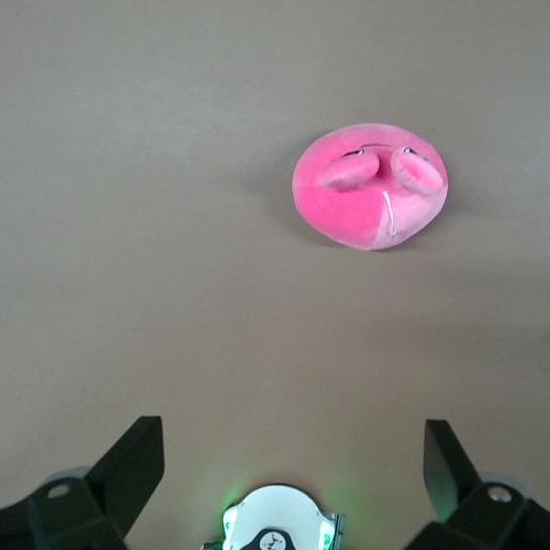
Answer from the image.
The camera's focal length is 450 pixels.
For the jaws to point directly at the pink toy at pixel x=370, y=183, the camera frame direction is up.
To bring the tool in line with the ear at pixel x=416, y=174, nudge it right.
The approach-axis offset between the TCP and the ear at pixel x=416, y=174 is 28 centimeters.
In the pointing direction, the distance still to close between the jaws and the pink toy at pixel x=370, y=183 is 32 centimeters.
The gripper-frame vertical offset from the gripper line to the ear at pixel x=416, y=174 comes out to 14 centimeters up.
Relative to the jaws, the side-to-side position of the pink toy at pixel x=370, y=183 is 6 centimeters to the right.
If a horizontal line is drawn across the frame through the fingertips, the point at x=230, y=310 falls above it.
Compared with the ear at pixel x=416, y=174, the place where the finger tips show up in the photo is lower.
